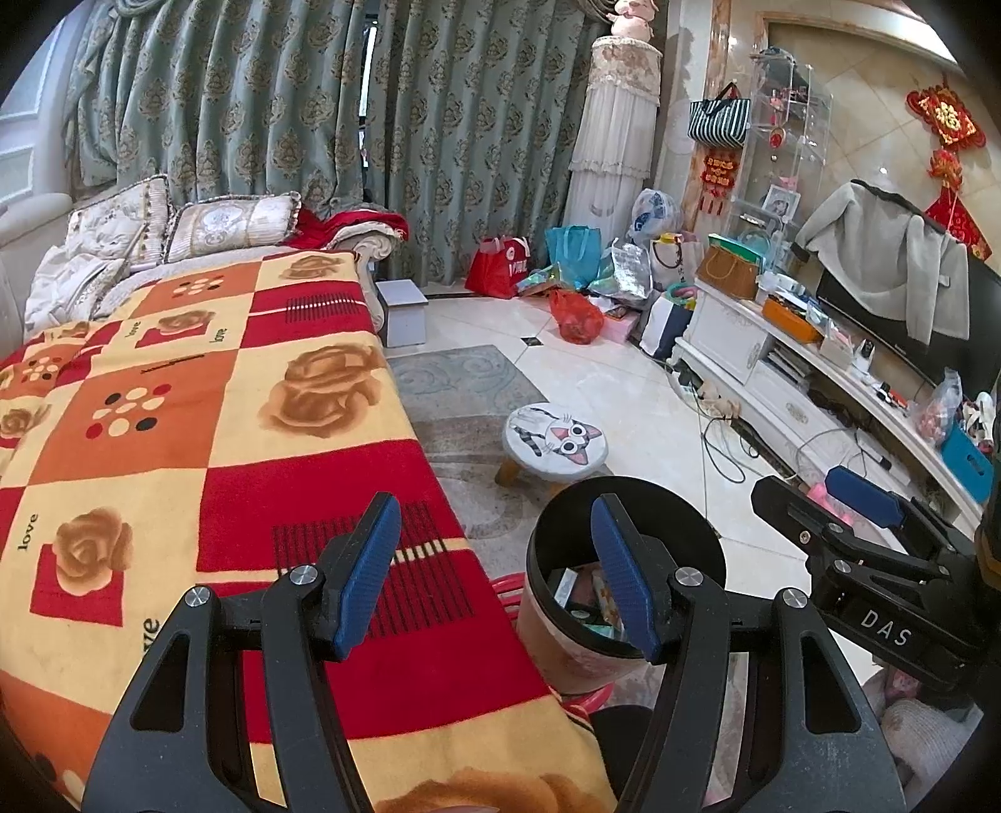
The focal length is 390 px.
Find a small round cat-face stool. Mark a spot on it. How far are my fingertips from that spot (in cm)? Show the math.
Where the fingertips would meet: at (494, 510), depth ~ 13.1 cm
Small round cat-face stool: at (543, 438), depth ~ 94.1 cm
Forward = object depth - fingertip depth = 94.1 - 13.1 = 81.0 cm
Right of the fingertips ~ 11.9 cm
Down from the fingertips ~ 3.7 cm
Straight-line distance = sqrt(forward**2 + right**2 + down**2) = sqrt(81.0**2 + 11.9**2 + 3.7**2) = 82.0 cm
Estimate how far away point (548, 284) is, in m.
2.07
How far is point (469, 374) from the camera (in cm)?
144.9
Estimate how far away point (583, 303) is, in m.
1.79
